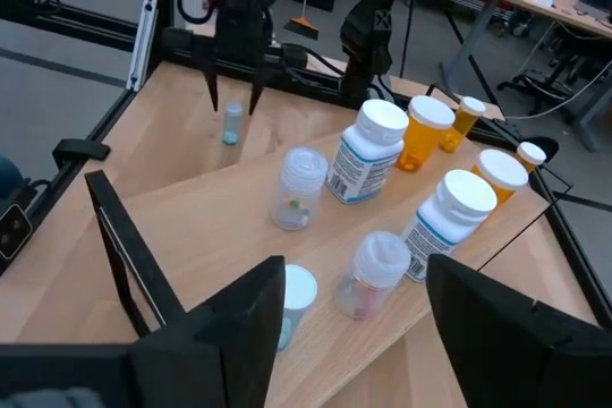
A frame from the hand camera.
Which half of the picture would contain the white cap seen at (501, 168), left or right, after a flip that keeps the left and right edges where they are? Right.
With pixel columns counted from the left edge, is the centre column minus the white cap seen at (501, 168)'s column positive or negative? Negative.
